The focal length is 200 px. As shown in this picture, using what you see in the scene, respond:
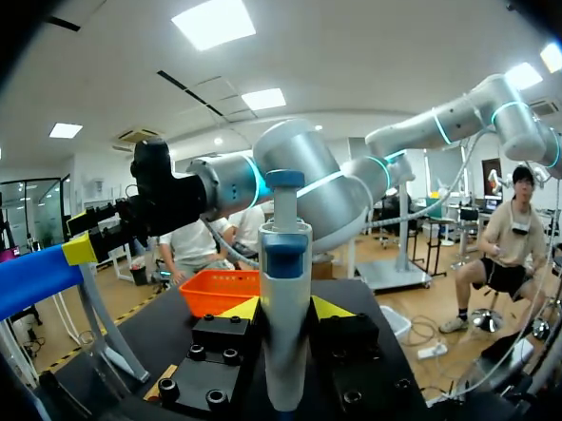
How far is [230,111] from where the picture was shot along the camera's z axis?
3.19m

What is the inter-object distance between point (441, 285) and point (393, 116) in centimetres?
319.2

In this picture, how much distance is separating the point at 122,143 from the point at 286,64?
3.70m

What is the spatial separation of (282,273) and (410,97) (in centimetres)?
380.9

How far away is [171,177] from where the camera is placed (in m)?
0.20

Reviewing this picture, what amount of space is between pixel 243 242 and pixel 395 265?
1.89 meters

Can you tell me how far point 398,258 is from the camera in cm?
207.2

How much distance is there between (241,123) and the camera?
3679mm

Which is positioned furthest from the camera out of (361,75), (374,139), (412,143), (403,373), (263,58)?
(361,75)

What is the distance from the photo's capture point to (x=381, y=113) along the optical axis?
10.649 feet

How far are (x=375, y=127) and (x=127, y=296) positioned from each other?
222.42 inches

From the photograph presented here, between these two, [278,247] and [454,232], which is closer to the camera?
[278,247]

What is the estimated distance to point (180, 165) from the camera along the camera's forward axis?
231.16 inches

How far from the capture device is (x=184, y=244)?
1.47 m

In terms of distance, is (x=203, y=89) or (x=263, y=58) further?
(x=203, y=89)

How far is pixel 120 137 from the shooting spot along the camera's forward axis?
287.0 centimetres

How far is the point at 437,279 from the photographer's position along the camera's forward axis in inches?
69.96

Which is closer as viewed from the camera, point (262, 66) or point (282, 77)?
point (262, 66)

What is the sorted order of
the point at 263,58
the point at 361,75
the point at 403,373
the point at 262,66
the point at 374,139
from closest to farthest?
the point at 403,373 → the point at 374,139 → the point at 263,58 → the point at 262,66 → the point at 361,75

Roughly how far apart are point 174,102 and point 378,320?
10.880 feet

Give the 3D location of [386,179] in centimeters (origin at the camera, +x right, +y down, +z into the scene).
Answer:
(20.9, -6.5, 36.1)

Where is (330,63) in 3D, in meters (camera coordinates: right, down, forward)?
(0.587, -1.803, 1.920)

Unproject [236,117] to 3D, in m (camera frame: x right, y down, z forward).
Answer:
(-0.841, -1.770, 3.469)
